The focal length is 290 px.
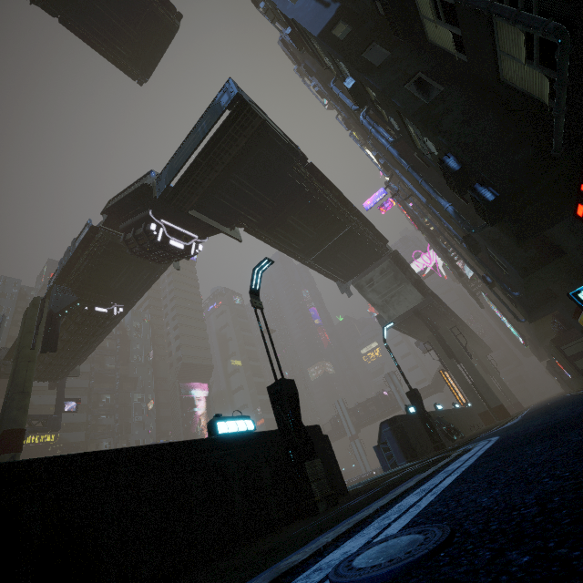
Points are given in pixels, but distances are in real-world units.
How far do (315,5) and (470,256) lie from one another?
16687 millimetres

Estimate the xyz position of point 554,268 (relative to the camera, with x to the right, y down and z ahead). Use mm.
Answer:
(9861, -872, 10938)

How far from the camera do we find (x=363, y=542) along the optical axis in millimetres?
2236

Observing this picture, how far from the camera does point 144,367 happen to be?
2574 inches

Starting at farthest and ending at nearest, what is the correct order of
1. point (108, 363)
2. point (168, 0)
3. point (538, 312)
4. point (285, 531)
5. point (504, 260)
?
point (108, 363) → point (168, 0) → point (538, 312) → point (504, 260) → point (285, 531)

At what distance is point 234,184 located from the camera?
15234mm

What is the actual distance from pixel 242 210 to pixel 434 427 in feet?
50.3

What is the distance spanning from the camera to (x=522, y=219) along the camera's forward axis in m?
7.30

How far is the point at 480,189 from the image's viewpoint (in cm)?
710

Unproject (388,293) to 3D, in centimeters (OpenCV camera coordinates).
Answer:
(932, 22, 2802)

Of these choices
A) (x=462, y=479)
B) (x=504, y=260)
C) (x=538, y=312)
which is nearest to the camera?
(x=462, y=479)

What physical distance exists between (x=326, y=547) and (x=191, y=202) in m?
14.8

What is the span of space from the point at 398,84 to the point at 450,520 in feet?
36.5

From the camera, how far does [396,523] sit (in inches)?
95.3

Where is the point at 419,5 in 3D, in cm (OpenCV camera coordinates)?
(336, -752, 765)

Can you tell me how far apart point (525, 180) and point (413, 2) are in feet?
18.7

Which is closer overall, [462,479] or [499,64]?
[462,479]

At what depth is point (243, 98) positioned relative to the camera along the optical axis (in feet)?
38.5

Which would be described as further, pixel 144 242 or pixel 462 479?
pixel 144 242

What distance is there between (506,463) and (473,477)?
1.42 ft

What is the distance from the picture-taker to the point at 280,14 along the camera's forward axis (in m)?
17.1

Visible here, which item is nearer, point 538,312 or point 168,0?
point 538,312

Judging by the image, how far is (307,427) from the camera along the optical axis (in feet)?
29.0
